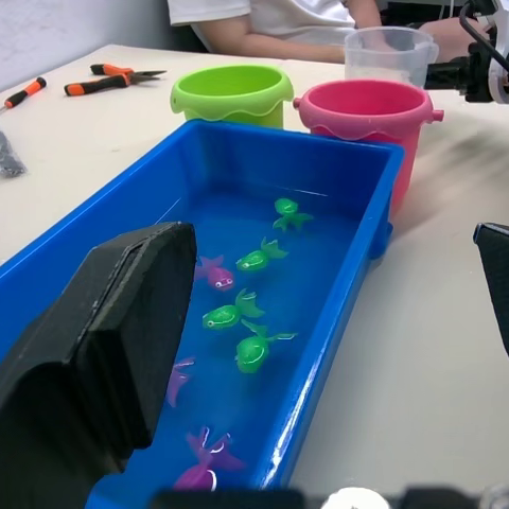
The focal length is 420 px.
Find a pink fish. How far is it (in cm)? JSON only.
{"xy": [221, 280], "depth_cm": 29.2}
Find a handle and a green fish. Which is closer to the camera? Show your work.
Handle: at (115, 82), depth ≈ 63.8 cm
Green fish: at (224, 317), depth ≈ 26.0 cm
Depths: 26.0 < 63.8
Answer: green fish
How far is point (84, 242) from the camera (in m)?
0.27
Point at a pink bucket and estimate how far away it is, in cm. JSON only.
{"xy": [353, 105], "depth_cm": 38.2}
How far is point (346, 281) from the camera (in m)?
0.21
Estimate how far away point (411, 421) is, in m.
0.22
